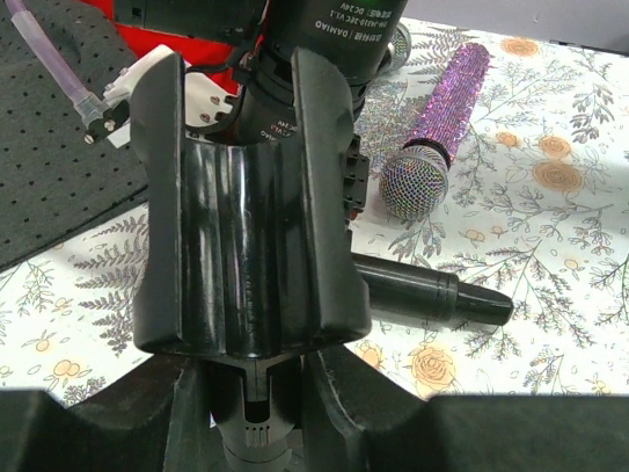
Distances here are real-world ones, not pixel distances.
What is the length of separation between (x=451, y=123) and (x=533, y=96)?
0.150m

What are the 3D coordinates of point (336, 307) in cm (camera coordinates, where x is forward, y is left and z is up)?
(7.4, -0.3, -1.1)

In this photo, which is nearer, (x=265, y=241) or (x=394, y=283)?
(x=265, y=241)

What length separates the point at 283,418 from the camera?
0.115m

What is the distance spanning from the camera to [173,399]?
76 millimetres

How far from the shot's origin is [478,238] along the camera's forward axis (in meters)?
0.385

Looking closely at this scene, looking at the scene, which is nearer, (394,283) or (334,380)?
(334,380)

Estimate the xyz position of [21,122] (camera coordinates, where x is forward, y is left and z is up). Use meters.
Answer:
(0.412, 0.255, 0.099)

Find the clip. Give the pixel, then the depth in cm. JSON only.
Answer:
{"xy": [238, 245], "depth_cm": 8.5}

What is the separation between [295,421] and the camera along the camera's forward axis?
120 millimetres

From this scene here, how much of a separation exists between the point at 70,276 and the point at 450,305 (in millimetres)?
263

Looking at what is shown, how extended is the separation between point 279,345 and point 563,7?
69.8 centimetres

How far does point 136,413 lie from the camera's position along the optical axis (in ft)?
0.220

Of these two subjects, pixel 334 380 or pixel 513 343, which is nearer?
pixel 334 380

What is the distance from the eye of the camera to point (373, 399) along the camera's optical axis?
78 mm

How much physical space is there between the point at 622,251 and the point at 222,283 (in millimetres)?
382

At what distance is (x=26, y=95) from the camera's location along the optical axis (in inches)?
16.56

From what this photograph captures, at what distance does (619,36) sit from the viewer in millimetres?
638
